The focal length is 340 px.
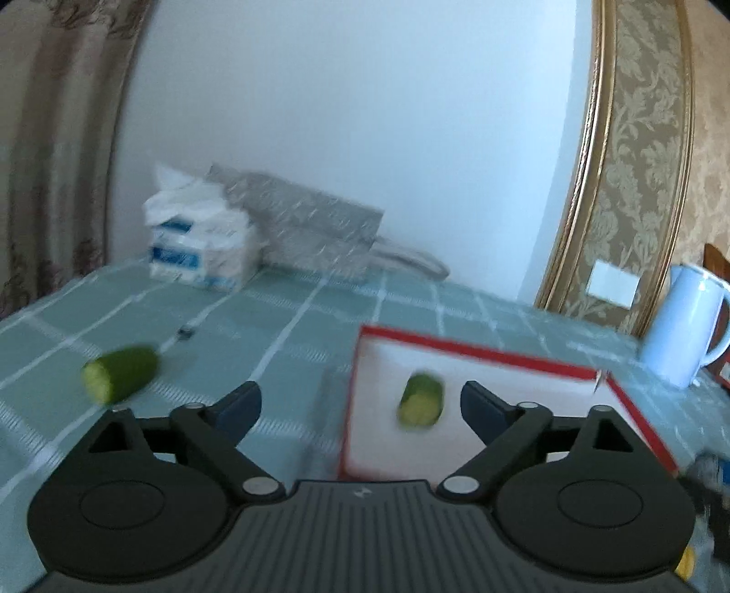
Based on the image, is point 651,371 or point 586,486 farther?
point 651,371

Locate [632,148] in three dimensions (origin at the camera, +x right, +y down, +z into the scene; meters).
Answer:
(0.676, -0.389, 0.584)

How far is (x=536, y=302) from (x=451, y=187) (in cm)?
34.0

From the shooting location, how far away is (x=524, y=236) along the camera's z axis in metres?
0.78

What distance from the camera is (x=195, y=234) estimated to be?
379 millimetres

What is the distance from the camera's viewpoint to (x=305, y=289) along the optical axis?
0.47 m

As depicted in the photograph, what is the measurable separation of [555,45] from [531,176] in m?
0.40

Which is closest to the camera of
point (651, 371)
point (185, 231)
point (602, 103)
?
point (185, 231)

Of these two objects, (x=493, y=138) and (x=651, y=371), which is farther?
(x=493, y=138)

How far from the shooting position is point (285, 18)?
24.77 inches

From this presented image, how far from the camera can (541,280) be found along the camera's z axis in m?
0.72

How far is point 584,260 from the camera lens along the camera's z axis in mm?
694

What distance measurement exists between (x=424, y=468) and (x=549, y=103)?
0.87 meters

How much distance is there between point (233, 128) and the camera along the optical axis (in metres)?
0.74

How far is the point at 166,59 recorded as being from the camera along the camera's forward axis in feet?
2.19

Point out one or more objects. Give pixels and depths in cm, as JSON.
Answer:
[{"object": "red-rimmed box", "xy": [479, 354], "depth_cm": 34.4}, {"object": "green checked counter", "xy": [274, 329], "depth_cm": 35.1}]

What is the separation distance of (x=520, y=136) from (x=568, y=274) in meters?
0.35

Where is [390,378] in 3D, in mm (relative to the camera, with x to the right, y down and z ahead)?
(26, 68, 310)
